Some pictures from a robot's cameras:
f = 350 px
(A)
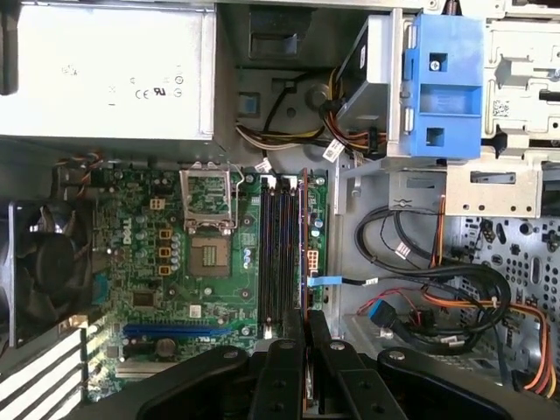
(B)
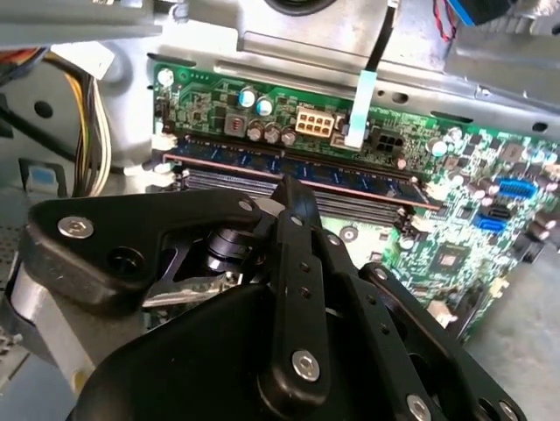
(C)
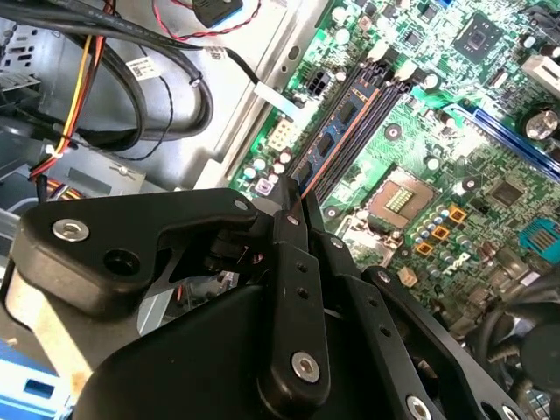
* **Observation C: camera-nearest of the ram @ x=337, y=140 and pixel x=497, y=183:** ram @ x=337, y=140
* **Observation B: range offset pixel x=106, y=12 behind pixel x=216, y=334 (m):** 0.05
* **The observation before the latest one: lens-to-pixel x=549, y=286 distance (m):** 0.21
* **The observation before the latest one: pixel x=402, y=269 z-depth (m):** 0.24
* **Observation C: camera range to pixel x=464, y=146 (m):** 0.24
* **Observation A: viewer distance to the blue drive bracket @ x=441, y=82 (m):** 0.20
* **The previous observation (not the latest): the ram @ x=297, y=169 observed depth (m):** 0.17
